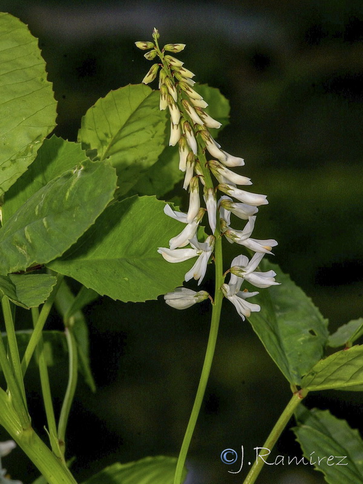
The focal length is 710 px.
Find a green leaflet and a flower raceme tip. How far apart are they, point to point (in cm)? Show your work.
Green leaflet: pixel (126, 252), depth ~ 6.9 cm
Flower raceme tip: pixel (211, 184), depth ~ 6.4 cm
Gap across the image ~ 1.0 cm
Depth gap = 6.9 - 6.4 = 0.5 cm
Distance = sqrt(gap across the image**2 + depth gap**2) = sqrt(1.0**2 + 0.5**2) = 1.1 cm
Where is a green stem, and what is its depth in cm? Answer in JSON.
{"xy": [46, 389], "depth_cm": 7.6}
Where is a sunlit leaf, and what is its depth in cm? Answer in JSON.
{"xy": [289, 326], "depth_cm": 8.2}
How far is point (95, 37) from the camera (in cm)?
9.7
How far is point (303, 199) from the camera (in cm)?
10.3
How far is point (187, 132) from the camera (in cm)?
6.3
